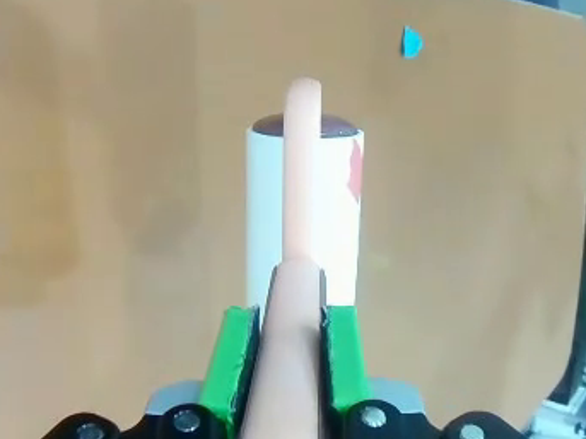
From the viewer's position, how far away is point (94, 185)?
280 mm

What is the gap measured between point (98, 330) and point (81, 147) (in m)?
0.090

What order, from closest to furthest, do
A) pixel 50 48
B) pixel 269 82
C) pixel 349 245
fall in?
pixel 349 245, pixel 50 48, pixel 269 82

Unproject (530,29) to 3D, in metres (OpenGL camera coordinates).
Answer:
(0.278, 0.217, -0.661)

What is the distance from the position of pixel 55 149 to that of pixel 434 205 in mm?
352

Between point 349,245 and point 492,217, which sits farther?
point 492,217

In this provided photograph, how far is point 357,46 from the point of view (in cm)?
41.4

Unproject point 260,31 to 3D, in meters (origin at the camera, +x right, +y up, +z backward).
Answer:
(-0.018, 0.108, -0.344)

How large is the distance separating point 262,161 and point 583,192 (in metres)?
0.837

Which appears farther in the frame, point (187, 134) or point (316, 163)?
point (187, 134)

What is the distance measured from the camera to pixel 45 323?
26.9 cm

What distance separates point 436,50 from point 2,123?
367mm

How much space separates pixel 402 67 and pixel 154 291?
26.2 cm

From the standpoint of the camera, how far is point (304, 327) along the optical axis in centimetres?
15.5

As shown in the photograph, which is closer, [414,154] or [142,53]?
[142,53]

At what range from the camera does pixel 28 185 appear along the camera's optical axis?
253 mm

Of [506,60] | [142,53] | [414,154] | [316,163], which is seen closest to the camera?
[316,163]

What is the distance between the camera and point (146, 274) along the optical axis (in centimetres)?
30.9

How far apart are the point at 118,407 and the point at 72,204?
11.1 centimetres

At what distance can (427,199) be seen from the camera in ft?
1.693

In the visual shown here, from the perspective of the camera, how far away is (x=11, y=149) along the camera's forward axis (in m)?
0.244

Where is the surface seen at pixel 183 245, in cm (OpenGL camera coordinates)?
(-5.8, -1.4, -32.5)

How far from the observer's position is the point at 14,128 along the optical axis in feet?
0.800
